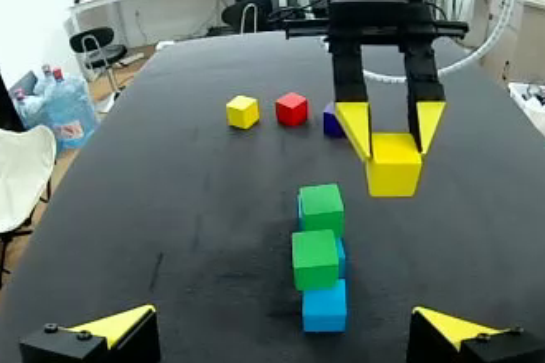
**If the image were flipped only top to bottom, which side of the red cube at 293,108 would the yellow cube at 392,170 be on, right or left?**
Right

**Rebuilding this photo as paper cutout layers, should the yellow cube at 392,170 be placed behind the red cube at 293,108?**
No

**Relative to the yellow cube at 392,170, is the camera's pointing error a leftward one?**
Yes

